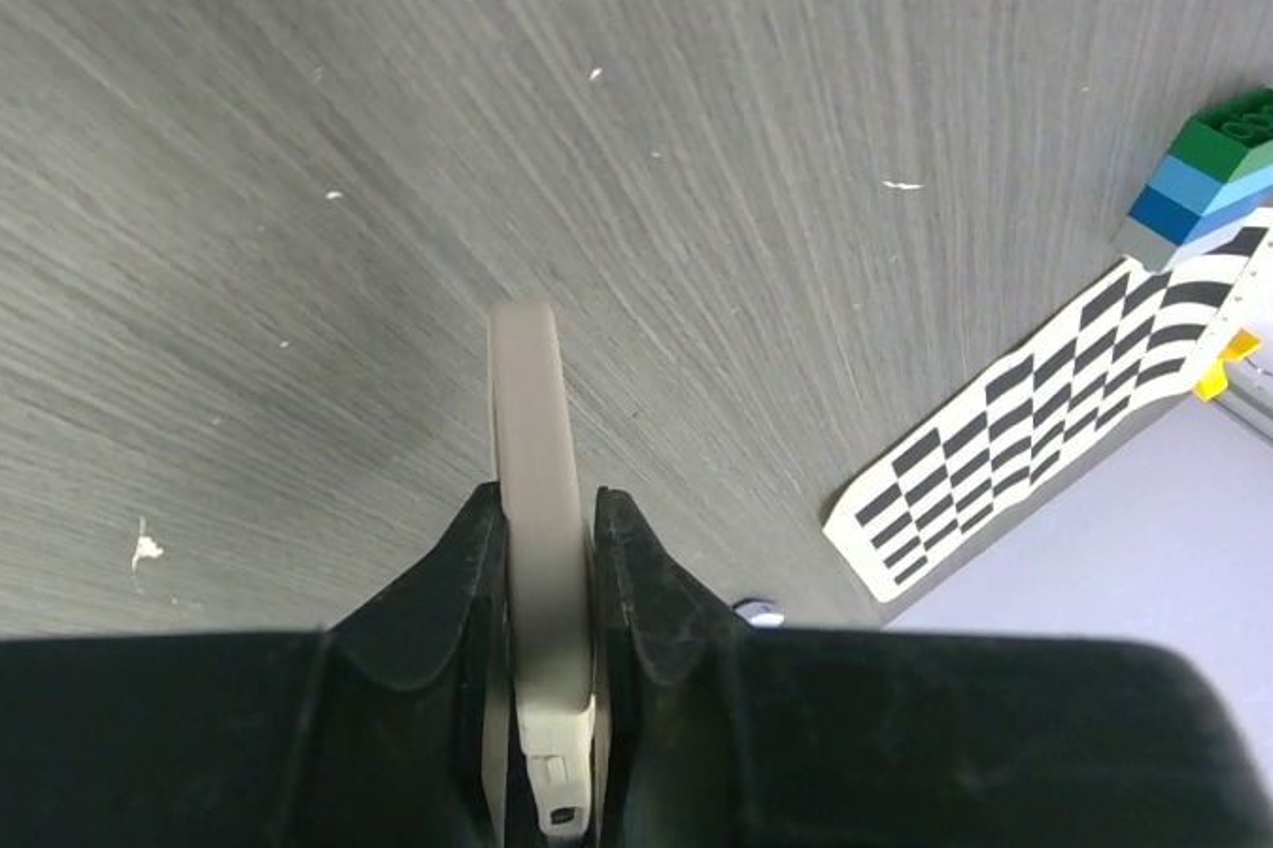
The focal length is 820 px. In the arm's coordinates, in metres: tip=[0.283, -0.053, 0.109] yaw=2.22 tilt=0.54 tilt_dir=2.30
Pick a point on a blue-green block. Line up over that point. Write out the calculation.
Blue-green block: pixel (1188, 186)
Going straight down, the gripper lands at: (353, 229)
Error right in the picture ≈ 0.410 m
Error up in the picture ≈ -0.105 m, after correcting for the viewing angle (in raw pixels, the point is above the landing spot)
Picture right, in the arm's axes = (cos(yaw), sin(yaw)) = (cos(2.22), sin(2.22)) = (-0.605, 0.797)
Picture up, in the arm's axes = (-sin(yaw), cos(yaw)) = (-0.797, -0.605)
Move = error right · picture right + error up · picture up = 0.410 · (-0.605, 0.797) + (-0.105) · (-0.797, -0.605) = (-0.164, 0.390) m
Target = tip + move = (0.283, -0.053) + (-0.164, 0.390) = (0.119, 0.337) m
Length of the move = √((-0.164)² + 0.390²) = 0.423 m
Lined up to begin with (within 0.02 m)? 0.423 ≥ 0.02, so no
